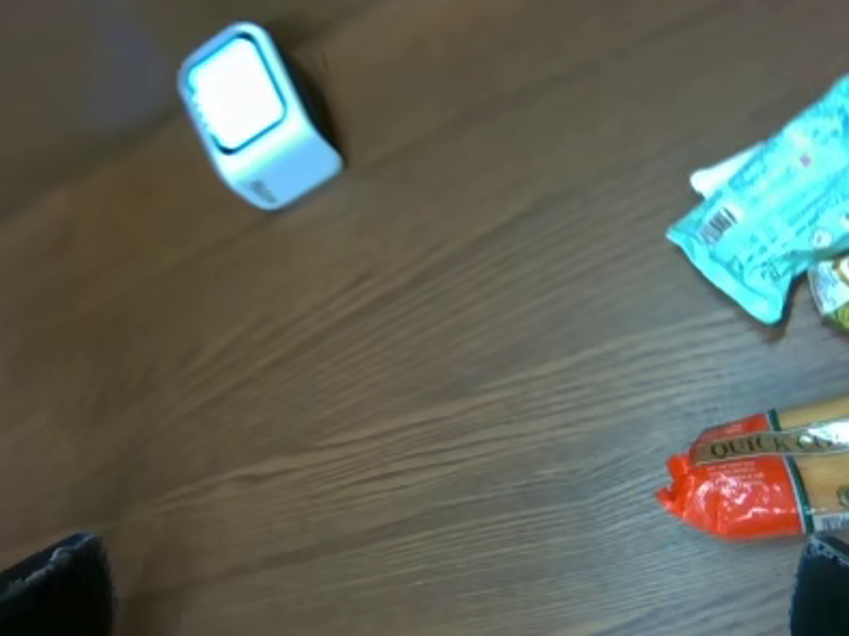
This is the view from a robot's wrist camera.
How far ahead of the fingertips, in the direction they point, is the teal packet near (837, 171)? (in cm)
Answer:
~30.2 cm
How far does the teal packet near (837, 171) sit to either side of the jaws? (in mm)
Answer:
right by 206 mm
